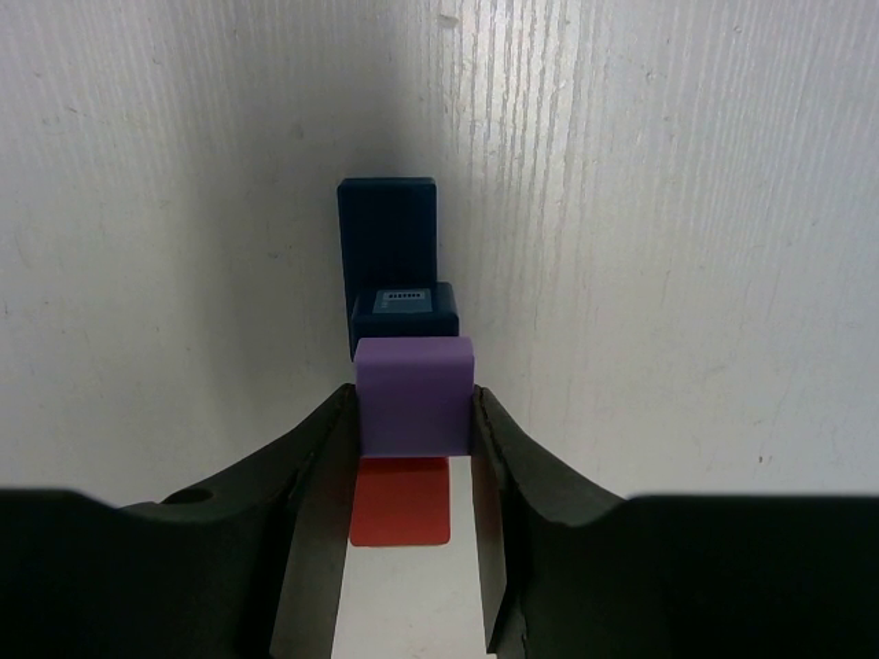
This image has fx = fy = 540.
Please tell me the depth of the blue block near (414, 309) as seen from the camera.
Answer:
It's 15.0 cm away.
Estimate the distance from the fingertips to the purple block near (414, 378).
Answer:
Around 1.5 cm to the purple block near (414, 378).
